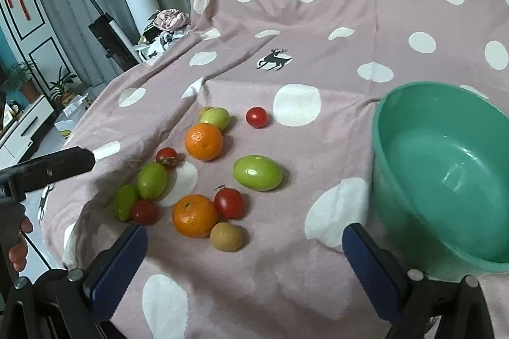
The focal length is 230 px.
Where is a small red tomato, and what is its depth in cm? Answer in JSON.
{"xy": [228, 201], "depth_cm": 21.9}
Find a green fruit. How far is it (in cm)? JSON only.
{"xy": [258, 172], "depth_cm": 22.5}
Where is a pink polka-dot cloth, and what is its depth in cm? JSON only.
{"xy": [275, 321], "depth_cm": 12.8}
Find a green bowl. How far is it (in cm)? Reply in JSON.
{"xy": [439, 199], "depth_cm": 17.7}
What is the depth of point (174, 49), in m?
0.57
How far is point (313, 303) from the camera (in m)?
0.13
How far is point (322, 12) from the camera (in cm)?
49.2
